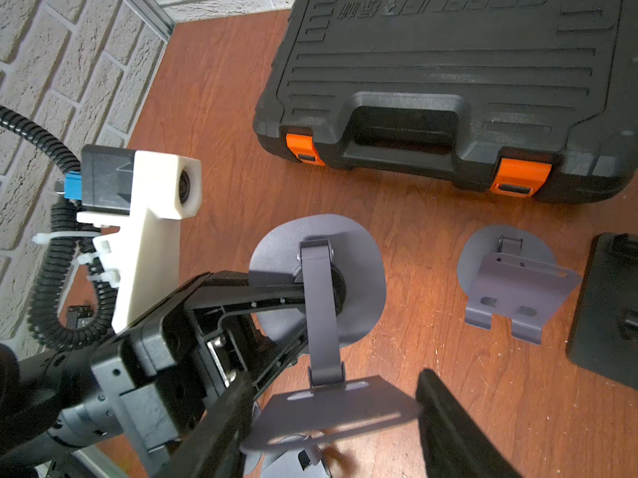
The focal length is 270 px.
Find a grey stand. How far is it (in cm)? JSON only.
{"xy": [515, 284], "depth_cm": 20.4}
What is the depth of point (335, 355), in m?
0.130
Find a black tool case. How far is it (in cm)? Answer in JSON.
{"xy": [436, 88], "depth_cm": 25.4}
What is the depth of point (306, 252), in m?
0.148
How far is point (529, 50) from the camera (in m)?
0.234
